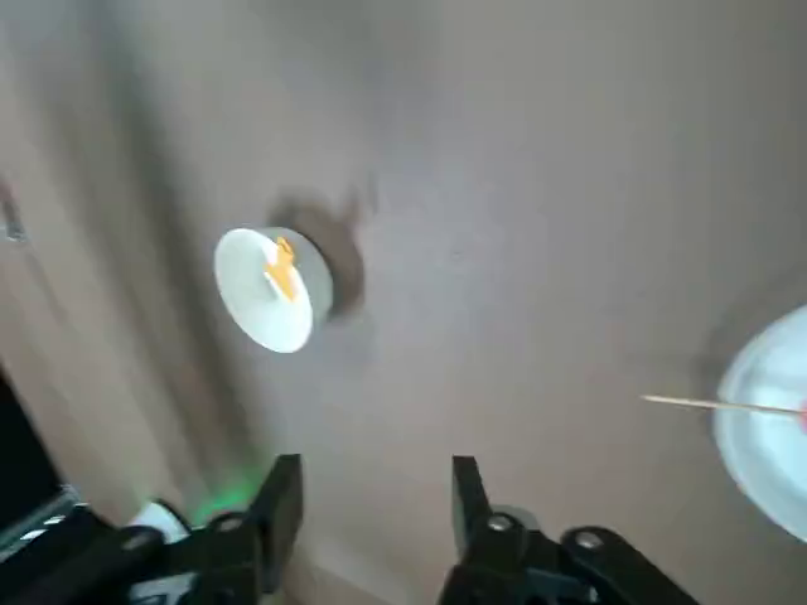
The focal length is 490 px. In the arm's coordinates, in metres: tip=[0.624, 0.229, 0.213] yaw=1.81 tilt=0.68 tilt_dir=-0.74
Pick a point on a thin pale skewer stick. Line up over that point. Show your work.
Thin pale skewer stick: at (648, 397)
Spot straight below the gripper: (578, 261)
Error right in the image ~ 0.060 m
Error up in the image ~ -0.085 m
Image right, in the arm's axes = (cos(yaw), sin(yaw)) = (cos(1.81), sin(1.81)) = (-0.237, 0.972)
Image up, in the arm's axes = (-sin(yaw), cos(yaw)) = (-0.972, -0.237)
Move = error right * image right + error up * image up = 0.060 * (-0.237, 0.972) + (-0.085) * (-0.972, -0.237) = (0.068, 0.078) m
Target = tip + move = (0.624, 0.229) + (0.068, 0.078) = (0.692, 0.307) m
Length of the move = sqrt(0.068**2 + 0.078**2) = 0.103 m
Already lined up (within 0.02 m)? 0.103 >= 0.02, so no
